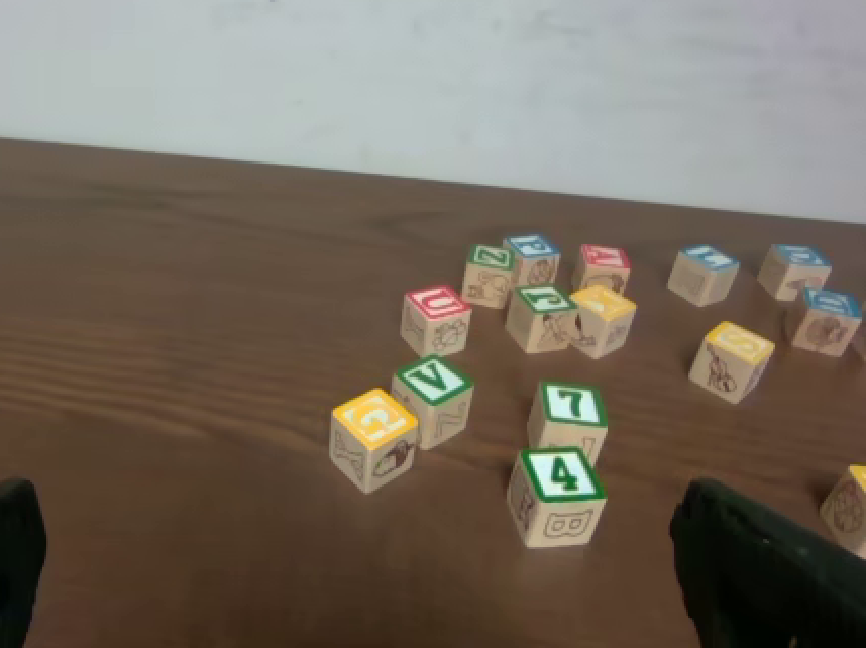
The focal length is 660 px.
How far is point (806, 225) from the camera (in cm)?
58.2
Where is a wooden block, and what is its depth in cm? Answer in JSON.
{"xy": [558, 489], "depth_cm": 27.4}
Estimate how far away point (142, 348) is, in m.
0.381
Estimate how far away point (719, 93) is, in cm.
54.9
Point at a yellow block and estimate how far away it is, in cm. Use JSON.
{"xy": [598, 297], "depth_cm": 40.1}
